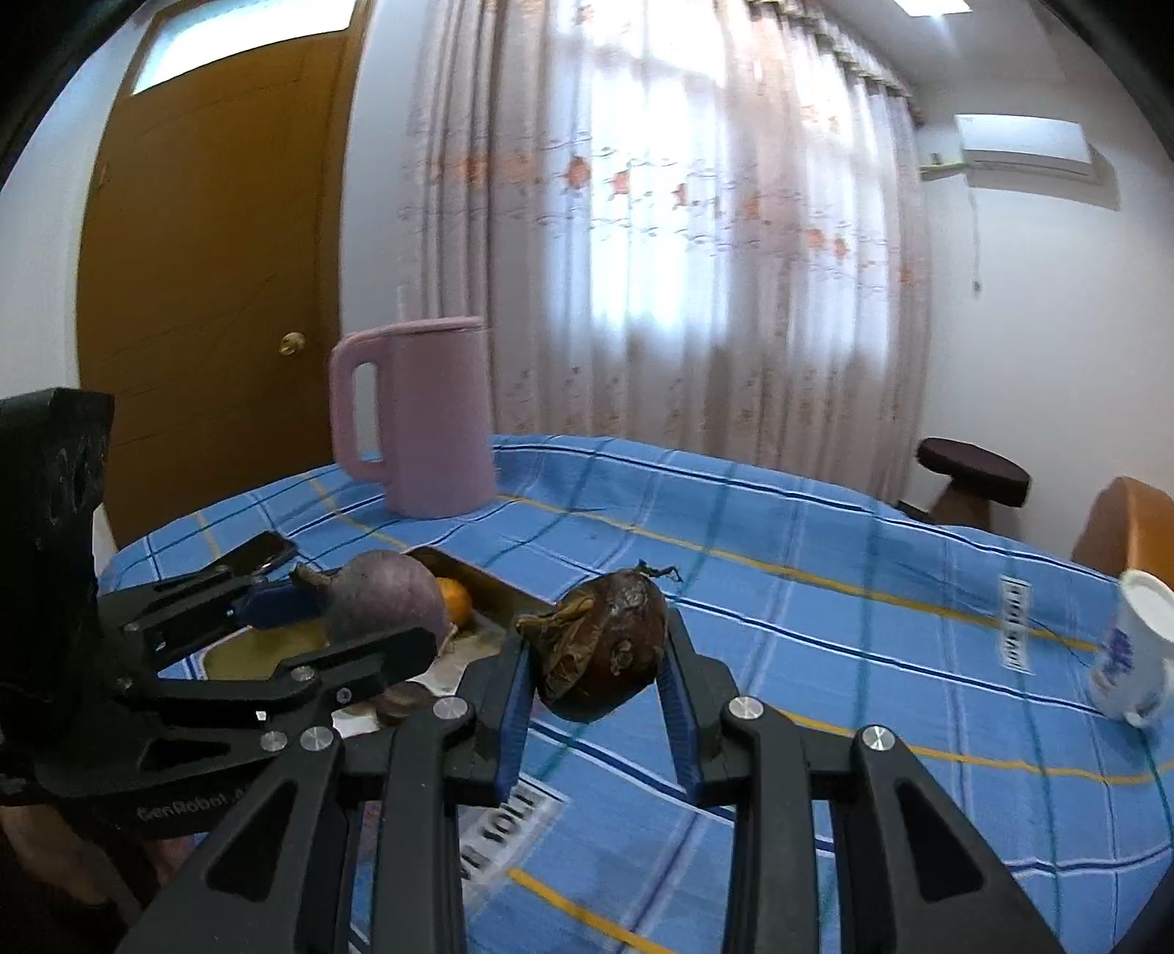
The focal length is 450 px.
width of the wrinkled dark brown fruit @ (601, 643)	3.3 centimeters
